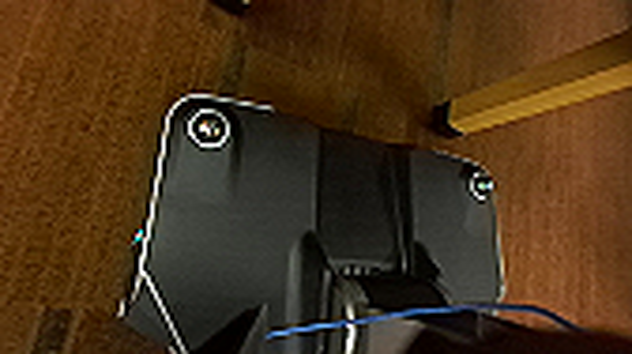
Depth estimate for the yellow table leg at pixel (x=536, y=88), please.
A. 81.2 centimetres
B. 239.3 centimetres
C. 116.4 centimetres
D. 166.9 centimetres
A.
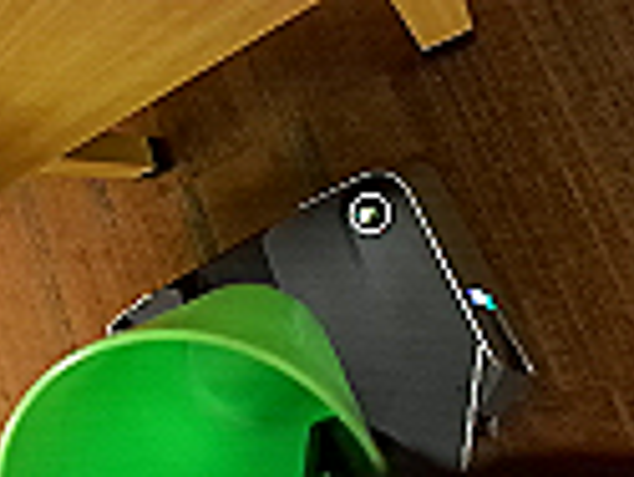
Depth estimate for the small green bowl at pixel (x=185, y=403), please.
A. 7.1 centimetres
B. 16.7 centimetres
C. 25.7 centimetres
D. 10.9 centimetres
B.
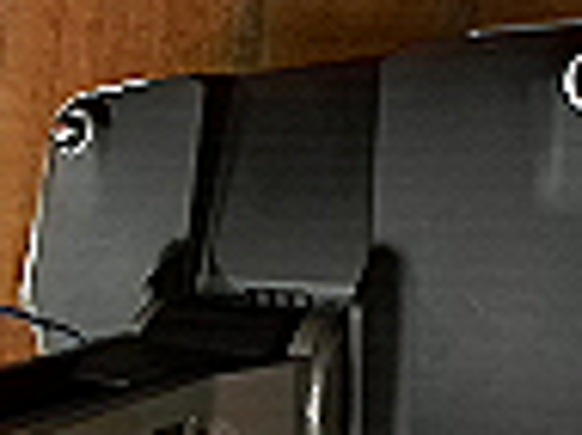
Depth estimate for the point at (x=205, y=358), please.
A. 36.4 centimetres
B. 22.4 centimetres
A.
